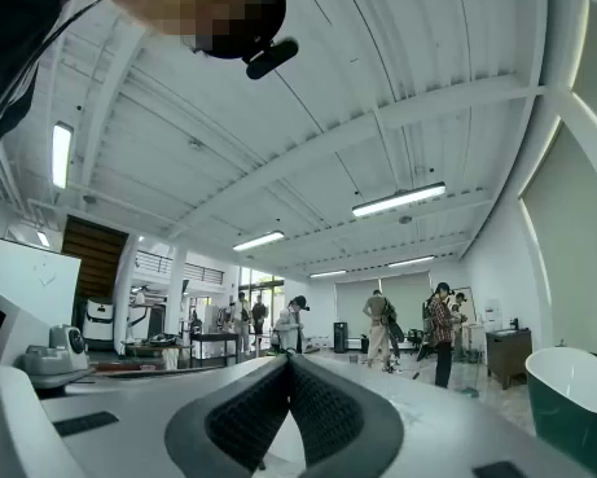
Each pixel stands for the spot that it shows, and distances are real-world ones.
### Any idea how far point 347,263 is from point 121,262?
around 581 centimeters

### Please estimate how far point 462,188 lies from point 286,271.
around 469 centimeters

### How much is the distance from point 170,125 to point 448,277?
around 683 centimeters

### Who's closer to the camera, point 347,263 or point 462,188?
point 462,188

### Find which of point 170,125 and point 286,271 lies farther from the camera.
point 286,271

